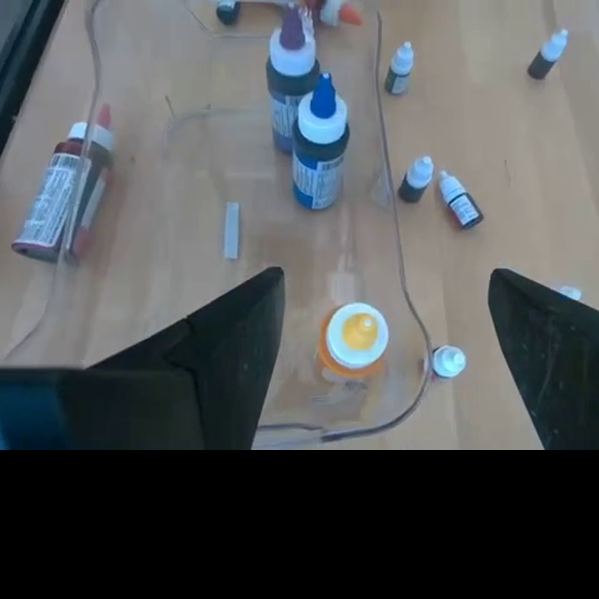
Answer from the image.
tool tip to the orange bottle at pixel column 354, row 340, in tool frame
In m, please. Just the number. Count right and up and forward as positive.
(-0.009, -0.052, 0.050)
